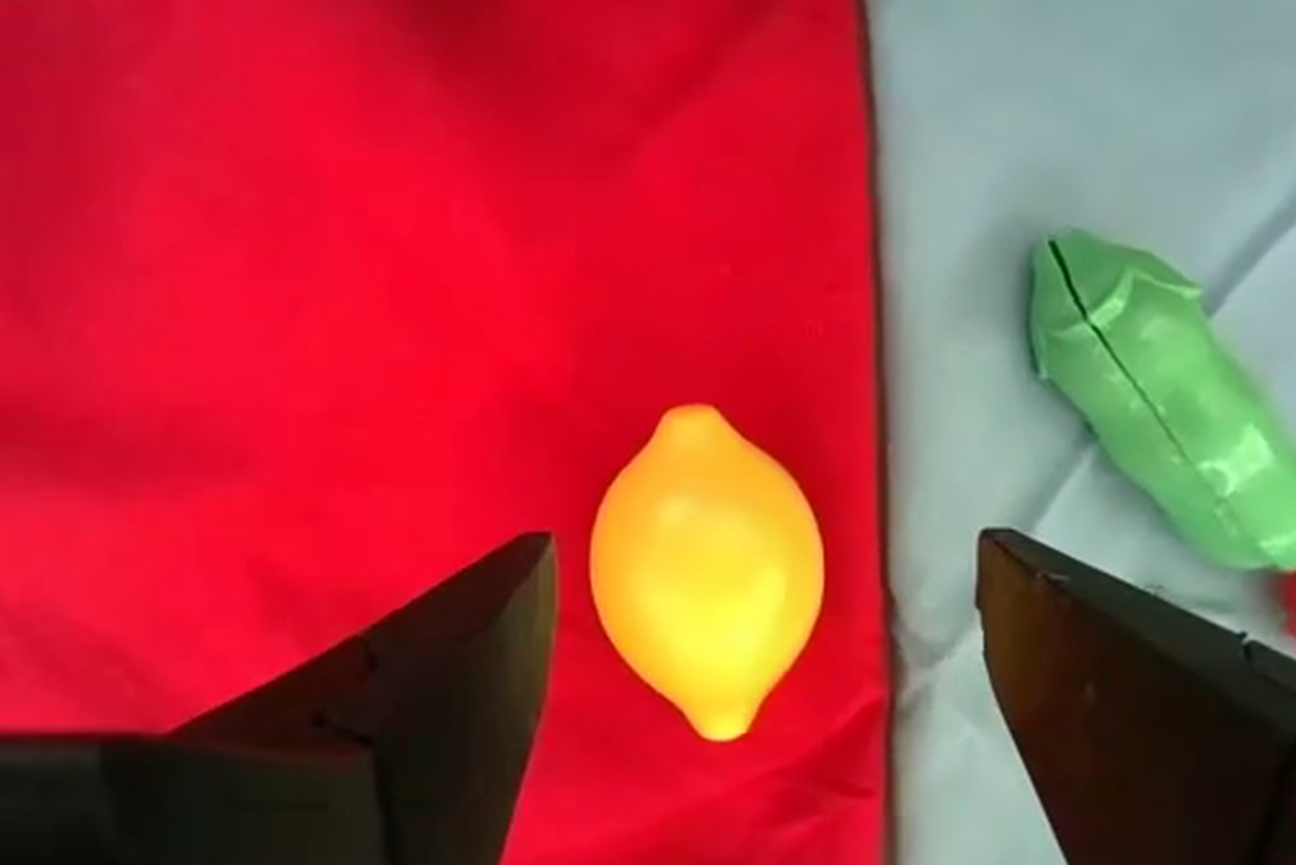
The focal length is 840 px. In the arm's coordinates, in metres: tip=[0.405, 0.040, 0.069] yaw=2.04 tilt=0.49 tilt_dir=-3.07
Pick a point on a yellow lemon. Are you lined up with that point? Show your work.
Yellow lemon: at (706, 569)
Spot straight below the gripper: (687, 553)
Gap right in the picture ≈ 0.004 m
Gap up in the picture ≈ -0.003 m
Picture right, in the arm's axes = (cos(yaw), sin(yaw)) = (cos(2.04), sin(2.04)) = (-0.452, 0.892)
Picture up, in the arm's axes = (-sin(yaw), cos(yaw)) = (-0.892, -0.452)
Move = gap right * picture right + gap up * picture up = 0.004 * (-0.452, 0.892) + (-0.003) * (-0.892, -0.452) = (0.001, 0.005) m
Goal = tip + move = (0.405, 0.040) + (0.001, 0.005) = (0.406, 0.045) m
Length of the move = sqrt(0.001^2 + 0.005^2) = 0.005 m
Lined up (within 0.02 m)? 0.005 < 0.02, so yes
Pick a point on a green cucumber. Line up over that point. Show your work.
Green cucumber: at (1175, 401)
Spot straight below the gripper: (687, 553)
Gap right in the picture ≈ 0.103 m
Gap up in the picture ≈ 0.028 m
Picture right, in the arm's axes = (cos(yaw), sin(yaw)) = (cos(2.04), sin(2.04)) = (-0.452, 0.892)
Picture up, in the arm's axes = (-sin(yaw), cos(yaw)) = (-0.892, -0.452)
Move = gap right * picture right + gap up * picture up = 0.103 * (-0.452, 0.892) + 0.028 * (-0.892, -0.452) = (-0.072, 0.079) m
Goal = tip + move = (0.405, 0.040) + (-0.072, 0.079) = (0.333, 0.119) m
Length of the move = sqrt((-0.072)^2 + 0.079^2) = 0.107 m
Lined up already (within 0.02 m)? 0.107 >= 0.02, so no
